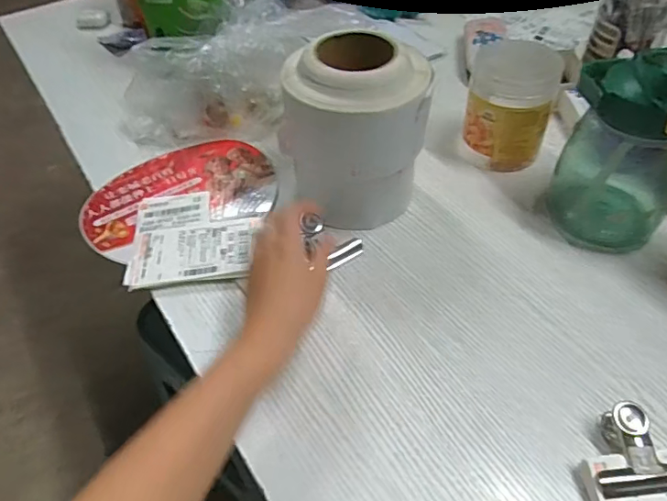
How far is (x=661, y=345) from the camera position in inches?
18.13

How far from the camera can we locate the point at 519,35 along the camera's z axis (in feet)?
2.700

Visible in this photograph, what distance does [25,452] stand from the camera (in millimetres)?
1115

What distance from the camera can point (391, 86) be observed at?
18.36 inches

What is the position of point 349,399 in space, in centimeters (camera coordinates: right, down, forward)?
(1.4, 12.8, 44.8)

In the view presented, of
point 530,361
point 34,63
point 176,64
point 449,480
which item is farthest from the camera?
point 34,63

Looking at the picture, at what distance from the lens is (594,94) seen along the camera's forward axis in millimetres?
470

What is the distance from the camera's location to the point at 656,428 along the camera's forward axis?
41.1cm

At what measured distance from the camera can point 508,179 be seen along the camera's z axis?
608 millimetres

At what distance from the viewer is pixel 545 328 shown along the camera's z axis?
0.480m

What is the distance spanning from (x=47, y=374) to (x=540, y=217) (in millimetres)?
1183

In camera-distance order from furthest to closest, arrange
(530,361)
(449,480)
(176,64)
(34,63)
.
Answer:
(34,63)
(176,64)
(530,361)
(449,480)

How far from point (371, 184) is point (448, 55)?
38.5 cm

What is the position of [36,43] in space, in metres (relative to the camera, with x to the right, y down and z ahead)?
(-0.487, -0.339, 0.864)

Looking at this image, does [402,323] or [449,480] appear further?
[402,323]

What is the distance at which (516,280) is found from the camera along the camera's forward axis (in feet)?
1.691

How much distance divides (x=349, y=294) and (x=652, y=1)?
0.505m

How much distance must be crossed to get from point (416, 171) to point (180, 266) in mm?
291

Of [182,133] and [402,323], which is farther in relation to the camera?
[182,133]

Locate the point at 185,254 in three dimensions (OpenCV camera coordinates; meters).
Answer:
(-0.156, 0.004, 0.552)

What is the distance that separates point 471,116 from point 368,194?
17.6 cm

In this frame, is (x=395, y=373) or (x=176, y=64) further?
(x=176, y=64)

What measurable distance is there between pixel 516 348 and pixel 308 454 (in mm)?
206
